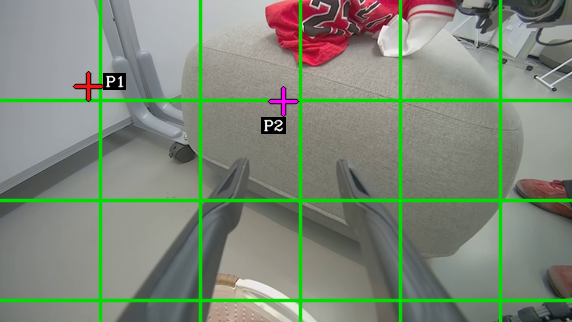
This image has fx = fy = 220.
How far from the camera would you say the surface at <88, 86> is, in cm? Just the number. 47.6
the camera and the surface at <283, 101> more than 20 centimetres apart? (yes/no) yes
